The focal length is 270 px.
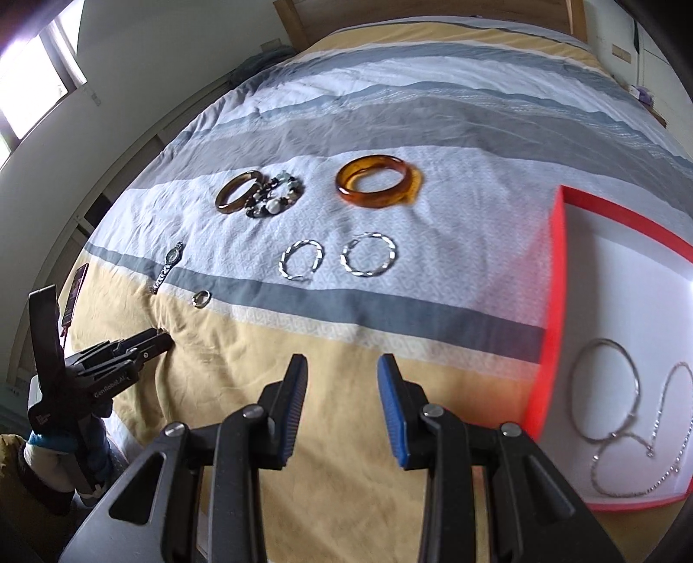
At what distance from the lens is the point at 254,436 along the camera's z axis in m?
0.066

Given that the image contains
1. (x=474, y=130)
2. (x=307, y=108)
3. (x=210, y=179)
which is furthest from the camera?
(x=307, y=108)

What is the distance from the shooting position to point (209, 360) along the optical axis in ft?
0.624

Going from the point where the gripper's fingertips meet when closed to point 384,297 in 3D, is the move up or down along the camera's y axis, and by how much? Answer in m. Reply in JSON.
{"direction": "up", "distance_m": 0.033}

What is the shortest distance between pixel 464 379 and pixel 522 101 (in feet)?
1.446

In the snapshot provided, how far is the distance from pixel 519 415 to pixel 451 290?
8.9 centimetres

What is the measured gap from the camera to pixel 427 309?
0.158m

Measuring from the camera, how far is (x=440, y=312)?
0.507 feet

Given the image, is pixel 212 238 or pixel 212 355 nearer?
pixel 212 355

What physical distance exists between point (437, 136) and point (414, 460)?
0.303 m

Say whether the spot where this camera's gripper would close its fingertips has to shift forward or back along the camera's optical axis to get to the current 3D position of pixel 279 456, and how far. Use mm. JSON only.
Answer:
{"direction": "back", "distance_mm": 69}

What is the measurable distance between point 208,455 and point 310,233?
19.2cm

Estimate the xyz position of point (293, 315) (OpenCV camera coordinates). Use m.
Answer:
(-0.035, 0.017, 0.188)

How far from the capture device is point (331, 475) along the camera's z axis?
0.123m

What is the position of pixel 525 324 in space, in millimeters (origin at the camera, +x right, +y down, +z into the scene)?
(114, 20, 137)

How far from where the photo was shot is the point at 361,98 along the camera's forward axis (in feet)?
1.245

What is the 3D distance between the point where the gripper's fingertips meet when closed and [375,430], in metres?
0.042

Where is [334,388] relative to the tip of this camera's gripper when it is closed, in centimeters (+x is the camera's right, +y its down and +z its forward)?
(-0.6, 2.0, 2.0)

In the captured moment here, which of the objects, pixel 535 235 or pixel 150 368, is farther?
pixel 150 368

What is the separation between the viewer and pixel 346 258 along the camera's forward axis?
0.649 ft

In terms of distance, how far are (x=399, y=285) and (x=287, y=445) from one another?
12.8 centimetres

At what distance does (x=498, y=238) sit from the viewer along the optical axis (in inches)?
6.73

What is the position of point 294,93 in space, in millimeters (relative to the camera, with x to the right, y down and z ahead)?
(-123, -503, 532)

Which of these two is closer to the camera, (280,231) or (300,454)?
(300,454)

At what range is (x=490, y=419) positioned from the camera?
11.6 cm

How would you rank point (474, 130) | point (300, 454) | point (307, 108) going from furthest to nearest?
point (307, 108)
point (474, 130)
point (300, 454)

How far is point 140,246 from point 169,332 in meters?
0.217
